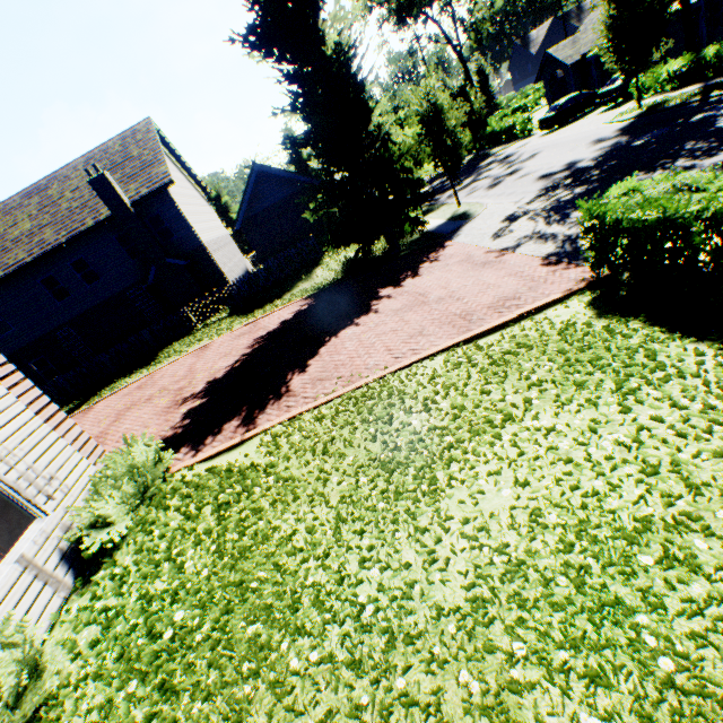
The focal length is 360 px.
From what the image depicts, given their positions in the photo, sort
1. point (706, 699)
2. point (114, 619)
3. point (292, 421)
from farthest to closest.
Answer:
point (292, 421) → point (114, 619) → point (706, 699)

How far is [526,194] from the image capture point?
1636cm

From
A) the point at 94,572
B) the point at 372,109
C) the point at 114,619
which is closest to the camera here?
the point at 114,619

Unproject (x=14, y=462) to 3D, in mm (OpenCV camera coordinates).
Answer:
(-4996, 1454, 5199)

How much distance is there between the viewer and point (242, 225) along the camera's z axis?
21.4 meters

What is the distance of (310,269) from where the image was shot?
780 inches

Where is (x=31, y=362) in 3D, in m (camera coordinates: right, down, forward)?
(-20.17, 0.03, 22.06)

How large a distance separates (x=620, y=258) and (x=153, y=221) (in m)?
22.8

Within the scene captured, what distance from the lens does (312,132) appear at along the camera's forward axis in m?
15.8

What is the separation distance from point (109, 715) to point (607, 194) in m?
10.3

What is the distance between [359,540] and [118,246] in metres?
23.2

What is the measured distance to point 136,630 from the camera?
3.70 meters

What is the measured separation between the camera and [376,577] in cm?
381

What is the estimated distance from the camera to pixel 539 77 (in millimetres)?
38000

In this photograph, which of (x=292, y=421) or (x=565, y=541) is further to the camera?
(x=292, y=421)

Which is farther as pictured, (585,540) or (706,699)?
(585,540)

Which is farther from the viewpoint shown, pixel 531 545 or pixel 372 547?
pixel 372 547

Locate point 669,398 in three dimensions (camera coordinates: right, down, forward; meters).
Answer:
(3.82, 0.46, 4.48)

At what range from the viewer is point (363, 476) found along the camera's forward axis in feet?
17.0

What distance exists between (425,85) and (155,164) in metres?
15.3

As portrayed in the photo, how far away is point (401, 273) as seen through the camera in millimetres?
14266

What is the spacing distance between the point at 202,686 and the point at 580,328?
286 inches

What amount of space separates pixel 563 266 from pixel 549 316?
2727 millimetres
